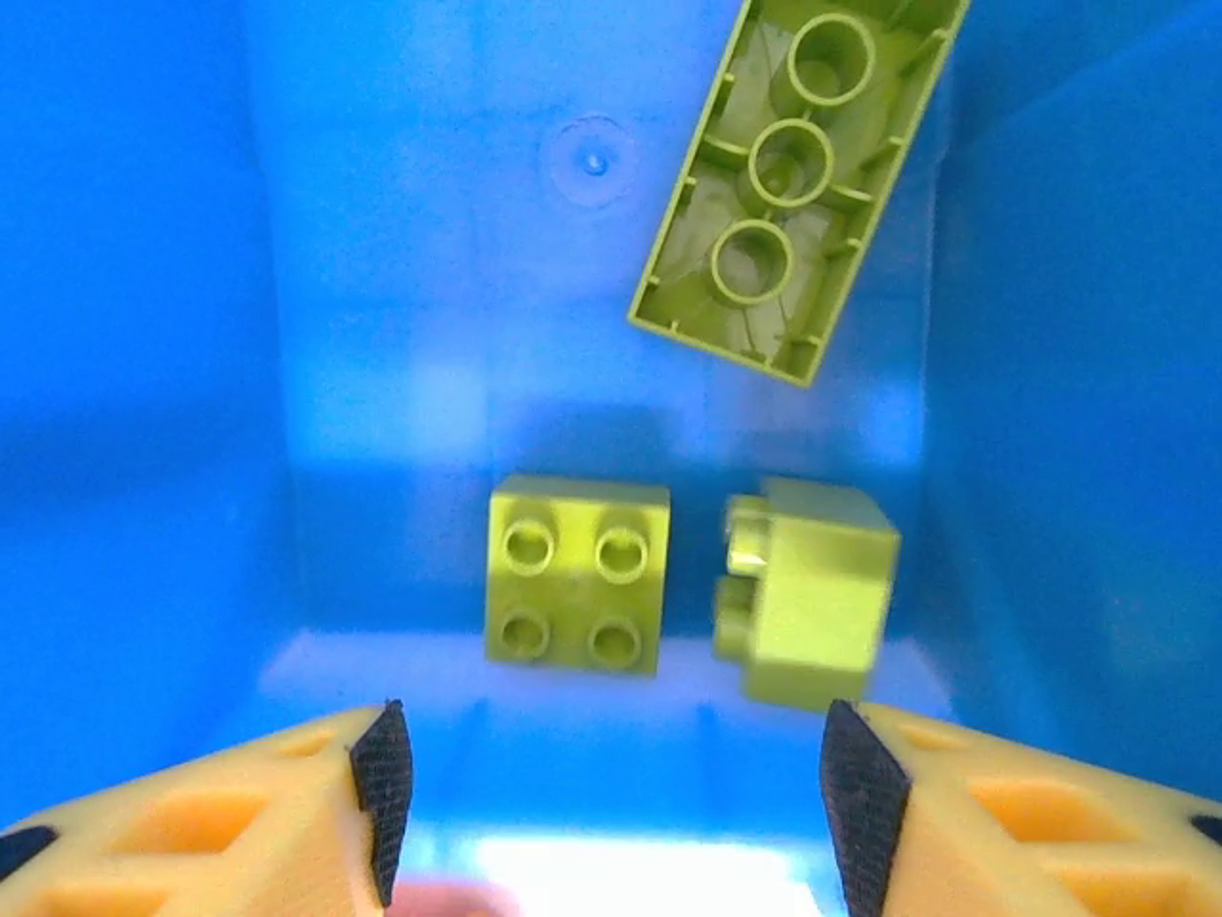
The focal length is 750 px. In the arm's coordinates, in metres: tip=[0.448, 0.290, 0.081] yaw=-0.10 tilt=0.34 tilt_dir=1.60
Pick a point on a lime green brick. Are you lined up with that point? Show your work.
Lime green brick: at (575, 545)
Spot straight below the gripper: (622, 635)
Offset right in the picture ≈ -0.009 m
Offset up in the picture ≈ 0.015 m
Picture right, in the arm's axes = (cos(yaw), sin(yaw)) = (cos(-0.10), sin(-0.10)) = (0.995, -0.100)
Picture up, in the arm's axes = (-sin(yaw), cos(yaw)) = (0.100, 0.995)
Move = offset right * picture right + offset up * picture up = -0.009 * (0.995, -0.100) + 0.015 * (0.100, 0.995) = (-0.007, 0.016) m
Target = tip + move = (0.448, 0.290) + (-0.007, 0.016) = (0.441, 0.306) m
Distance to move = sqrt((-0.007)^2 + 0.016^2) = 0.017 m
Lined up (within 0.02 m)? 0.017 < 0.02, so yes
